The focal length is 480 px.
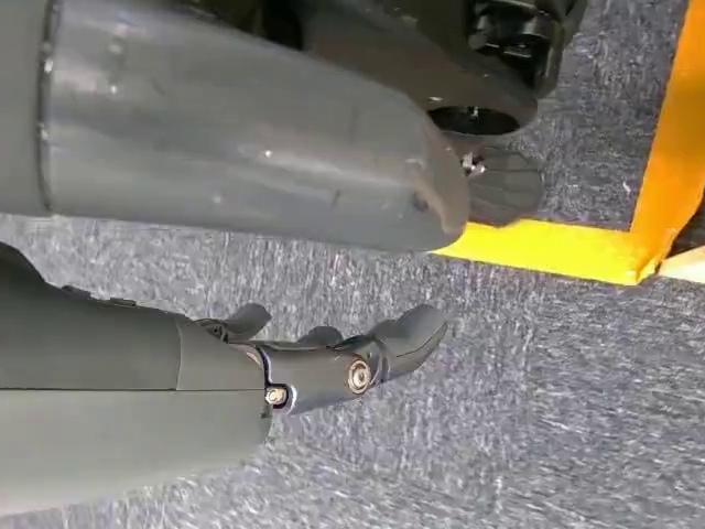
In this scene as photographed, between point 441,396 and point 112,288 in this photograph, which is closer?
point 441,396

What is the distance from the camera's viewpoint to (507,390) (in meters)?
0.621

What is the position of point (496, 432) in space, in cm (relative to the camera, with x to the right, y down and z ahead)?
(18.3, 21.6, 62.2)

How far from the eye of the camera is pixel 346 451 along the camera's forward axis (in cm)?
68.7

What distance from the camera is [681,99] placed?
1.896 ft

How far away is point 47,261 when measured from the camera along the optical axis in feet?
3.012

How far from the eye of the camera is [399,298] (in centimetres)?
67.5

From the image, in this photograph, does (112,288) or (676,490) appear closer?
(676,490)

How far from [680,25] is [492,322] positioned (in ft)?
1.345

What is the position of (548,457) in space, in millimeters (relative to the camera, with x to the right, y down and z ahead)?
(240, 239, 601)

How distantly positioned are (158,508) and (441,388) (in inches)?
21.36

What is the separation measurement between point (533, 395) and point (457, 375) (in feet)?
0.309

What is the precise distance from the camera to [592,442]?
587 millimetres

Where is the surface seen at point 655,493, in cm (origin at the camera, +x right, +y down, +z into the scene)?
(34.5, 26.1, 56.4)

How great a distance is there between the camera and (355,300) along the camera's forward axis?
0.696 meters

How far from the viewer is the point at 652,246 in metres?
0.578

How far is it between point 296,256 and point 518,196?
1.067 feet

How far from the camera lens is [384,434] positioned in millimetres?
670

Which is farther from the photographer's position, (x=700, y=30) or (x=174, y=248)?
(x=174, y=248)

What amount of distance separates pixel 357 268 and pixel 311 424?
244mm

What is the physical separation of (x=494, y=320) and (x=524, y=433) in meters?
0.146
